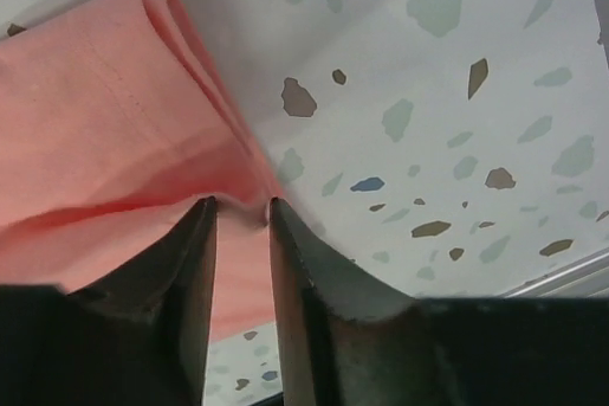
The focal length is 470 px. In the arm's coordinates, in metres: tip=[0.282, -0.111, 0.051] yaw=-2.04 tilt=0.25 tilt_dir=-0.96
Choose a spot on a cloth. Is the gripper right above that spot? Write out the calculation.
Cloth: at (41, 160)
Where the gripper would land: (229, 137)
Gap right in the image ≈ -0.072 m
Gap up in the image ≈ -0.005 m
Image right, in the arm's axes = (cos(yaw), sin(yaw)) = (cos(-2.04), sin(-2.04)) = (-0.452, -0.892)
Image up, in the arm's axes = (-sin(yaw), cos(yaw)) = (0.892, -0.452)
Move = gap right × image right + gap up × image up = -0.072 × (-0.452, -0.892) + (-0.005) × (0.892, -0.452) = (0.028, 0.066) m
Target = tip + move = (0.282, -0.111) + (0.028, 0.066) = (0.310, -0.045) m
Distance to move = √(0.028² + 0.066²) = 0.072 m
Lined up (within 0.02 m)? 0.072 ≥ 0.02, so no
